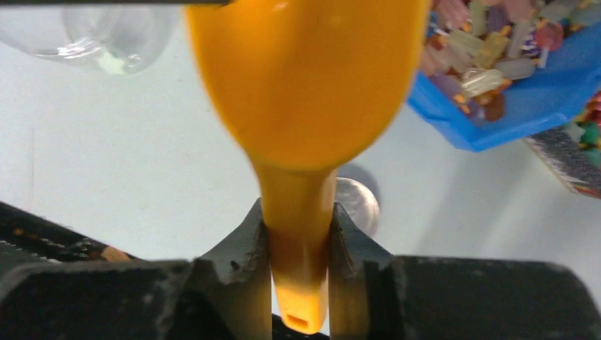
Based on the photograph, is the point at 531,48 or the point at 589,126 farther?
the point at 589,126

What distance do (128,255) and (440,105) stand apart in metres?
0.320

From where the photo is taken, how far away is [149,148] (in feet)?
0.926

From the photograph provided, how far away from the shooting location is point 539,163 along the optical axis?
335 millimetres

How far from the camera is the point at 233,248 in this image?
9.0 centimetres

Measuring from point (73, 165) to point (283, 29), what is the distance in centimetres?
28.7

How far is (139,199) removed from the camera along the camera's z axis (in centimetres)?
28.9

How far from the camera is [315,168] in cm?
8.5

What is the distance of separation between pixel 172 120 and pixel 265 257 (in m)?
0.221

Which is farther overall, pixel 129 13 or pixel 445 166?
pixel 445 166

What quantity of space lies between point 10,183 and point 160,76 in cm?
16.3

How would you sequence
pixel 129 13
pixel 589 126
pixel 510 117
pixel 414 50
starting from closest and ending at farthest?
1. pixel 414 50
2. pixel 510 117
3. pixel 129 13
4. pixel 589 126

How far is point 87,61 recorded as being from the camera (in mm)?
264

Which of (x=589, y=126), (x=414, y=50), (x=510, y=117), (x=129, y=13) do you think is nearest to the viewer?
(x=414, y=50)

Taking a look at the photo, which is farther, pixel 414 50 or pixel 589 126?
pixel 589 126

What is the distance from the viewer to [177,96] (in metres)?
0.278

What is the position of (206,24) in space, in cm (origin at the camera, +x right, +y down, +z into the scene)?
(-2.4, -3.6, 7.7)

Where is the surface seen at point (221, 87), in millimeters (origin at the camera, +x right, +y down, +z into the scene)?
(-21, -22, 83)

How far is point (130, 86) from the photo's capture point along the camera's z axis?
0.272 metres

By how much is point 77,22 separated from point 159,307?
12.30 inches

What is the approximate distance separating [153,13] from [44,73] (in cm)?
10.5

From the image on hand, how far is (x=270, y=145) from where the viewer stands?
8.4cm

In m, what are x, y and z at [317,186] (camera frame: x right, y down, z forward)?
(0.005, 0.005, 0.095)
